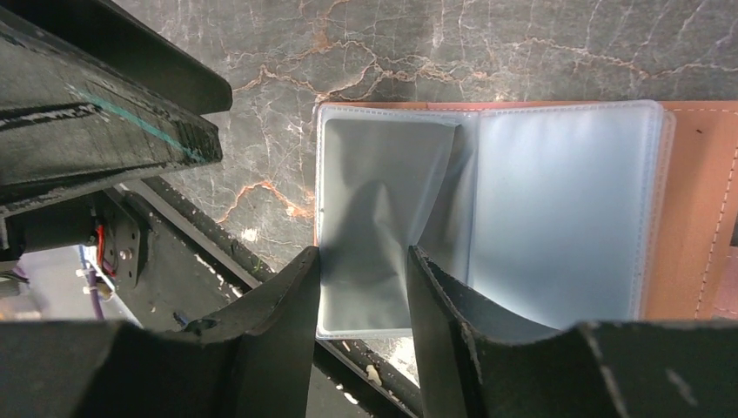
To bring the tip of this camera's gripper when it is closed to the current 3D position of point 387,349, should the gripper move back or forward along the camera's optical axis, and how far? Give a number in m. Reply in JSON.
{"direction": "forward", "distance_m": 0.037}

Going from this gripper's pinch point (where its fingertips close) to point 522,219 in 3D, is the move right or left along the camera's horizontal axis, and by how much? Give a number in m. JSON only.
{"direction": "right", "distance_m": 0.055}

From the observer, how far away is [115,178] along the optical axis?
0.118 metres

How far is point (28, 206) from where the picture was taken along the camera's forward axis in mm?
109

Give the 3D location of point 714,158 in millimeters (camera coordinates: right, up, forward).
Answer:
(100, 15, 108)

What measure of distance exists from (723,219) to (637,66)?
5.2 cm

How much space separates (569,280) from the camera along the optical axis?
0.122 meters

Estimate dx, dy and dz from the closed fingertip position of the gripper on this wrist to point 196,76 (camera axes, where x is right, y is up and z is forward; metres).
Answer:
(-0.071, 0.074, 0.008)

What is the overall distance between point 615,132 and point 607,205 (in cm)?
2.2

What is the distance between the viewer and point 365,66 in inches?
6.90

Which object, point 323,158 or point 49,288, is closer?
point 323,158

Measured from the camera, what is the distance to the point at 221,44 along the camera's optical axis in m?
0.237

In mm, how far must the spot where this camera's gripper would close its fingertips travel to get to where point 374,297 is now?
18

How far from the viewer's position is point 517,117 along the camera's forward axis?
0.130 meters

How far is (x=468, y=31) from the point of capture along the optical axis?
5.75 inches

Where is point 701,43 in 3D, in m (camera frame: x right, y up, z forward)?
(0.097, 0.048, 0.108)

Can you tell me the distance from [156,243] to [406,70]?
0.268 meters

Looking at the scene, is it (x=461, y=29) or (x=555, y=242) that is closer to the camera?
(x=555, y=242)

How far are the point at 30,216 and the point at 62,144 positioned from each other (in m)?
0.285

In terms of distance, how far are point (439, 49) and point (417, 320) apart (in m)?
0.108

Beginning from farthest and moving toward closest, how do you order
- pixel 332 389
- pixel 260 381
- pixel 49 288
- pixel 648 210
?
1. pixel 49 288
2. pixel 332 389
3. pixel 648 210
4. pixel 260 381

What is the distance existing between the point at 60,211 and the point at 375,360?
1.031ft

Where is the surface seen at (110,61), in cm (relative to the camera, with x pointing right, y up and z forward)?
(-10.1, 5.8, 14.6)

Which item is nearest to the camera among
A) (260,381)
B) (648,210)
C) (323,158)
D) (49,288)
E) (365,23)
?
(260,381)

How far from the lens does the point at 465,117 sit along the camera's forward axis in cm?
14.6

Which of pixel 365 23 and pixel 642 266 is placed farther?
pixel 365 23

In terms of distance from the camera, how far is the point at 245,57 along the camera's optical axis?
8.83 inches
